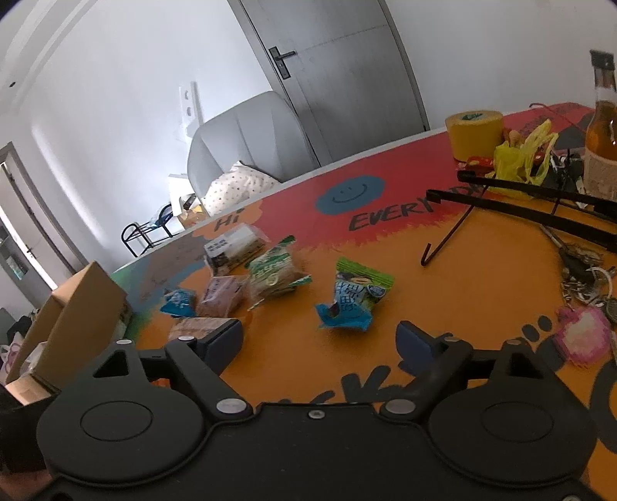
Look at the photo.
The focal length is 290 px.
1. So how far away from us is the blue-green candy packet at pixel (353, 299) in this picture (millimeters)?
Roughly 202 mm
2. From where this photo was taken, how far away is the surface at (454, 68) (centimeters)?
Roughly 99.7 cm
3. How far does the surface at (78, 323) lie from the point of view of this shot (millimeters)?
Roughly 257 mm
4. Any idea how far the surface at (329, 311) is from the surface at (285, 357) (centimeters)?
Roughly 5.4 cm
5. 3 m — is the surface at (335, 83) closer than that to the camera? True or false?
True
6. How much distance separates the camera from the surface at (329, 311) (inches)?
Roughly 8.0 in
